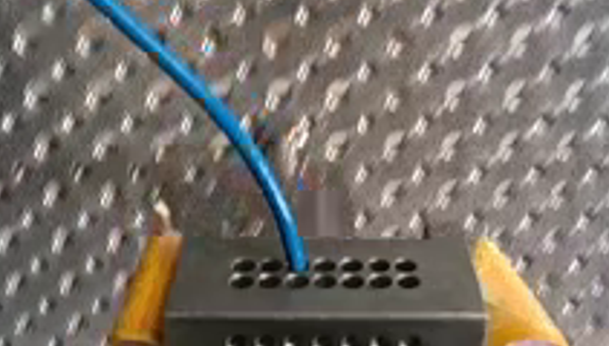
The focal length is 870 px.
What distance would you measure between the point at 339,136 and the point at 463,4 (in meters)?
0.063

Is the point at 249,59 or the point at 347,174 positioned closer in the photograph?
the point at 249,59

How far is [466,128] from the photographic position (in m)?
0.297

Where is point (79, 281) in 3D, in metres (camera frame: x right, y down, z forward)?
(-0.085, 0.041, 0.332)

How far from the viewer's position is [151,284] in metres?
0.123

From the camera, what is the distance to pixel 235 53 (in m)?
0.283

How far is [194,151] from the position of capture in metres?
0.302

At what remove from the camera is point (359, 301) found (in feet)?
0.363

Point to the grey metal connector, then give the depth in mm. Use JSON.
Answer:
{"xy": [324, 281], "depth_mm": 117}

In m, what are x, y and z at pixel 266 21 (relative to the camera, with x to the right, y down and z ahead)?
(-0.012, -0.049, 0.277)

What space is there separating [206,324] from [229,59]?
18.3cm

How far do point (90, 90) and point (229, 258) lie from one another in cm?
18.6

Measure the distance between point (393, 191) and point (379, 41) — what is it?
6.0cm

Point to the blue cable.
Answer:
(116, 21)

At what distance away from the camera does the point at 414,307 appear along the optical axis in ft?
0.359

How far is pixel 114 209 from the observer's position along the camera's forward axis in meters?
0.314

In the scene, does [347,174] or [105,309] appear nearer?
[347,174]

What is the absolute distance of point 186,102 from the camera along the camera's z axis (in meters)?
0.292

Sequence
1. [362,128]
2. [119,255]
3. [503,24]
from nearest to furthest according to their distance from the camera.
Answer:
[503,24] < [362,128] < [119,255]
